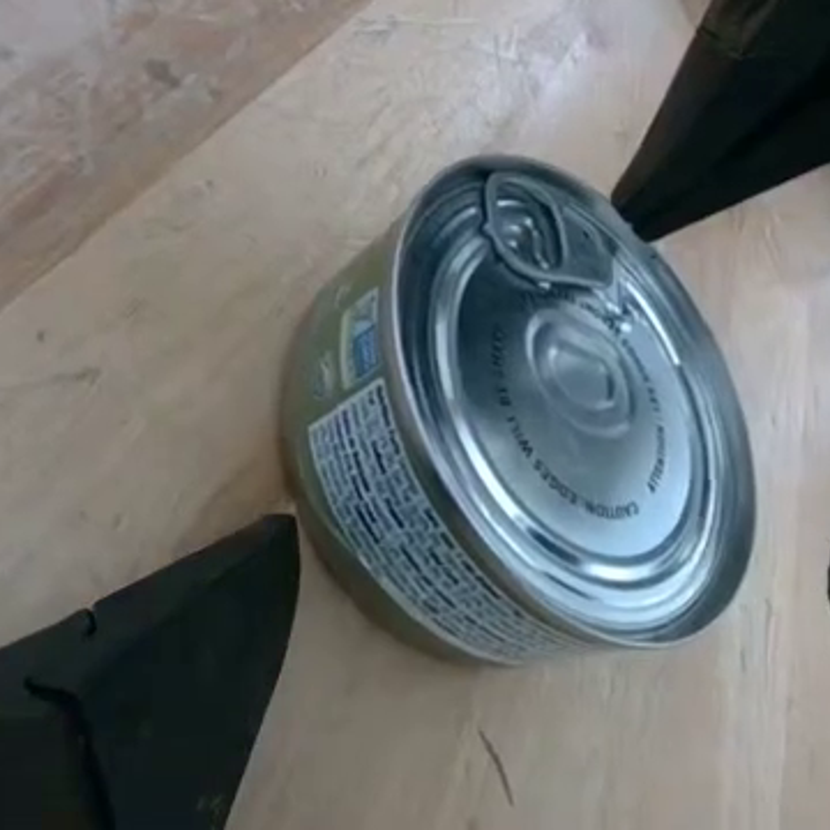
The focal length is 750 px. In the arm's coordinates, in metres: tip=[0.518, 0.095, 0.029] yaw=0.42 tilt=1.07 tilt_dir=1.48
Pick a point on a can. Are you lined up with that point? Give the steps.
Can: at (471, 487)
Where the gripper would land if it went straight down: (561, 543)
Error right in the image ≈ -0.022 m
Error up in the image ≈ 0.000 m
Image right, in the arm's axes = (cos(yaw), sin(yaw)) = (cos(0.42), sin(0.42)) = (0.913, 0.408)
Image up, in the arm's axes = (-sin(yaw), cos(yaw)) = (-0.408, 0.913)
Move = error right * image right + error up * image up = -0.022 * (0.913, 0.408) + 0.000 * (-0.408, 0.913) = (-0.020, -0.009) m
Target = tip + move = (0.518, 0.095) + (-0.020, -0.009) = (0.498, 0.086) m
Distance to move = sqrt((-0.020)^2 + (-0.009)^2) = 0.022 m
Lined up (within 0.02 m)? 0.022 >= 0.02, so no
